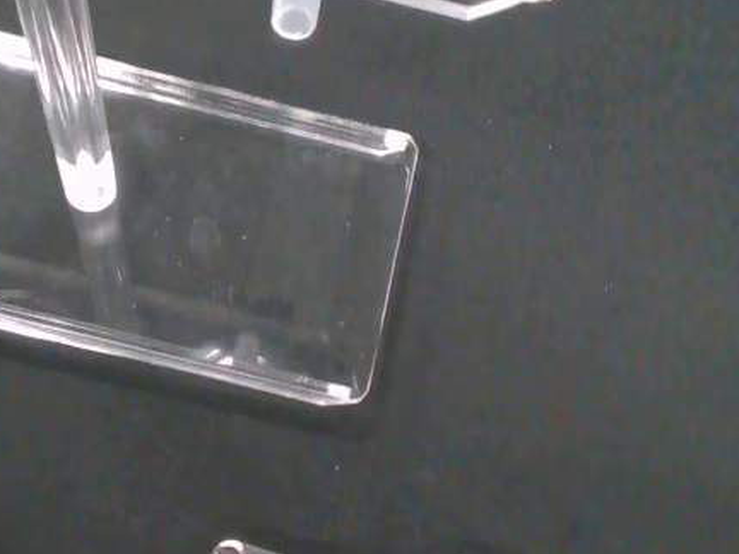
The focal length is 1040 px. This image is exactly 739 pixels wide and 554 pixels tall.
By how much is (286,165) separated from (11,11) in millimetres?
109

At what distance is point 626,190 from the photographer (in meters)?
0.365

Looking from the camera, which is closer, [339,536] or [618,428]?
[339,536]

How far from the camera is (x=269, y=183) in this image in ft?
1.125

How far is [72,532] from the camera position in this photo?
0.291 metres

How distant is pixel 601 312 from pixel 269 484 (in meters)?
0.122

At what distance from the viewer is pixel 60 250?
1.058 ft

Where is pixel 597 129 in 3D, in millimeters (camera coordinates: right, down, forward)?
(79, -52, 373)

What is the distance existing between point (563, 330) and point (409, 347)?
2.01 inches

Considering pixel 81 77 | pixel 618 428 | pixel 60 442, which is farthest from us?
pixel 618 428

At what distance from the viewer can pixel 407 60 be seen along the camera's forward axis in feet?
1.219

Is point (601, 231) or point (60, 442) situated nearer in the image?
point (60, 442)

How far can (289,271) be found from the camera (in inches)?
13.08

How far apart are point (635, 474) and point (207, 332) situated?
138 millimetres

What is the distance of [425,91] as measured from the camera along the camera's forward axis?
36.8 cm

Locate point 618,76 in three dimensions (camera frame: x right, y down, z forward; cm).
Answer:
(8.9, -7.2, 38.3)

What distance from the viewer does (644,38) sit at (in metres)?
0.391

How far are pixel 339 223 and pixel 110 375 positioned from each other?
0.291 feet

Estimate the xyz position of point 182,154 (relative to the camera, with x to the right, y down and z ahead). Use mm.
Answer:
(-62, -40, 342)

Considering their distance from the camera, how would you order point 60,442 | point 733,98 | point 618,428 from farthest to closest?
point 733,98
point 618,428
point 60,442

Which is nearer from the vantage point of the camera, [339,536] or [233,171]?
[339,536]

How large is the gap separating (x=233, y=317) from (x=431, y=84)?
112 millimetres

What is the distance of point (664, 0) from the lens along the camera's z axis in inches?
15.73
